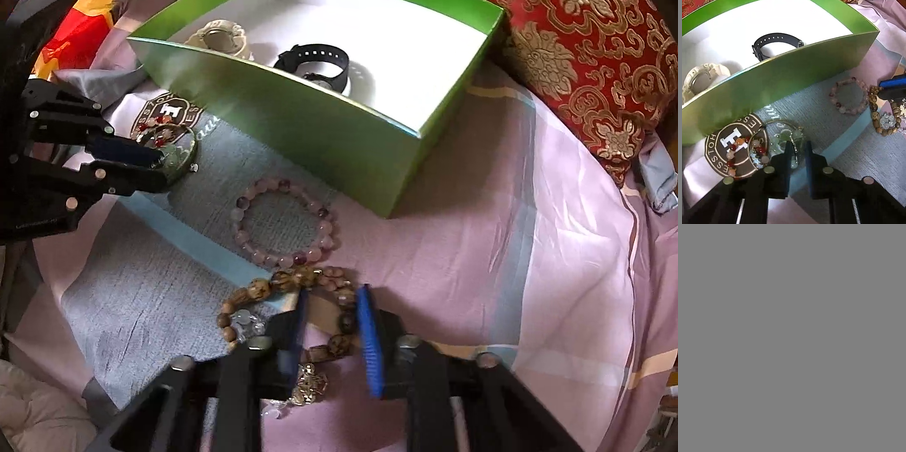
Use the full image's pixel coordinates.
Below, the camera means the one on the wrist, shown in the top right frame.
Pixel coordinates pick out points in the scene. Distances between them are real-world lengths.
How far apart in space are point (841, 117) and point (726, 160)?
0.139 metres

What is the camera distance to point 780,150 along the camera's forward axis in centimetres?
13.3

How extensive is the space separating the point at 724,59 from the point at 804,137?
0.164 m

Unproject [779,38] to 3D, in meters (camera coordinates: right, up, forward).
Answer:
(-0.022, 0.110, 0.177)

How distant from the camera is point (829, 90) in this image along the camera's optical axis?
15.9 cm

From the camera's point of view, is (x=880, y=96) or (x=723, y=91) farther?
(x=880, y=96)

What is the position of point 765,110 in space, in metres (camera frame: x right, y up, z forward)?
(-0.033, 0.002, 0.149)

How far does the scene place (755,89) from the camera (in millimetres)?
108

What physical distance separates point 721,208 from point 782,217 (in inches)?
3.52

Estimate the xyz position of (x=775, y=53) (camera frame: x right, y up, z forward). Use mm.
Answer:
(-27, 83, 175)

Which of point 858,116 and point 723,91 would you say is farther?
point 858,116

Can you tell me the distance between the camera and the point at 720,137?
0.134 m

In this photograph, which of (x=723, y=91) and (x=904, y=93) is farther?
(x=904, y=93)

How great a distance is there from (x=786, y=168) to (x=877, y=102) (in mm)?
147

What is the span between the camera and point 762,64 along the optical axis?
0.280 feet

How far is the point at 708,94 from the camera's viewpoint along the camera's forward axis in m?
0.079

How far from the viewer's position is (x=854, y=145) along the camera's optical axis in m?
0.134

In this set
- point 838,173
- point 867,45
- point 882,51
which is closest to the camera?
point 838,173

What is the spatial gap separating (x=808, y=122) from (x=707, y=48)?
21.6cm

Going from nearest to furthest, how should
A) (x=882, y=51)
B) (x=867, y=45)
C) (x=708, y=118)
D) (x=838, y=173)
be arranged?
(x=838, y=173), (x=708, y=118), (x=867, y=45), (x=882, y=51)

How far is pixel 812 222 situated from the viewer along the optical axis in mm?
102

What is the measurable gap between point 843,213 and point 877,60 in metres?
0.222

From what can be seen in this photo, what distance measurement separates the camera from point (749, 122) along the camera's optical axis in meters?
0.142
